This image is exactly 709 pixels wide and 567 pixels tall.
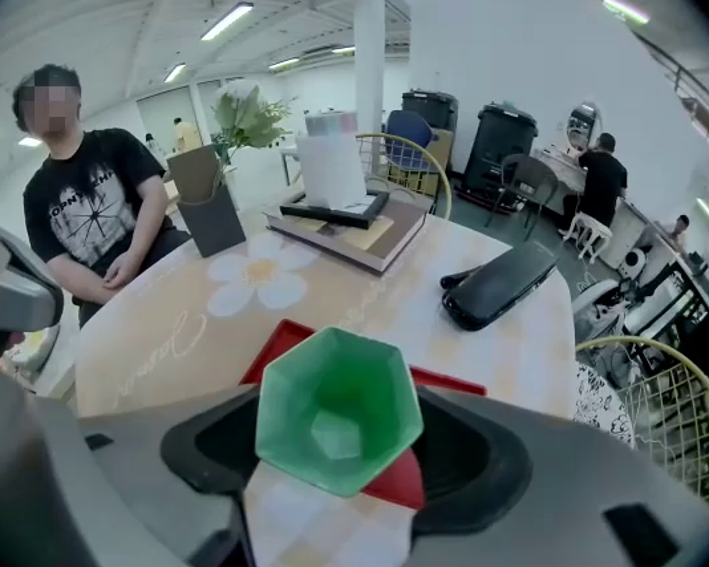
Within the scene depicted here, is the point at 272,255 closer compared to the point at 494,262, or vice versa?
the point at 494,262

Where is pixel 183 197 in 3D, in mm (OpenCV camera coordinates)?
(-272, -140, 244)

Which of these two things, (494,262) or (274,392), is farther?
(494,262)

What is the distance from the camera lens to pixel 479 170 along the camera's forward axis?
173.4 centimetres

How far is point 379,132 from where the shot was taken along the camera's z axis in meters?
1.899

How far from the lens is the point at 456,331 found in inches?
7.83

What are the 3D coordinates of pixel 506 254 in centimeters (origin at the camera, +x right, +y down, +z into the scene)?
(18.1, -3.5, 20.7)

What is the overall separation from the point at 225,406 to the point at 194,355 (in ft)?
0.575

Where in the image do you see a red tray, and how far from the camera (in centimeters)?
(283, 344), 18.3 centimeters

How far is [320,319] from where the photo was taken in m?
0.211

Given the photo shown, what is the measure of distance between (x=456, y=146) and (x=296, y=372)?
2.907 m

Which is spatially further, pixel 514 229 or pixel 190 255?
pixel 514 229

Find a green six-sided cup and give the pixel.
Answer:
[340, 405]

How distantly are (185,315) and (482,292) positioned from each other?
0.347 m

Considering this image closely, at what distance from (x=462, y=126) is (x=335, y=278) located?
278.2 cm

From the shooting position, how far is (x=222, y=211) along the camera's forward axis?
26.7 centimetres

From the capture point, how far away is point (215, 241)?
0.929 feet

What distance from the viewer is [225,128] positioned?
0.799 feet

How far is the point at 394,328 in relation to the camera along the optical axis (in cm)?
20.3
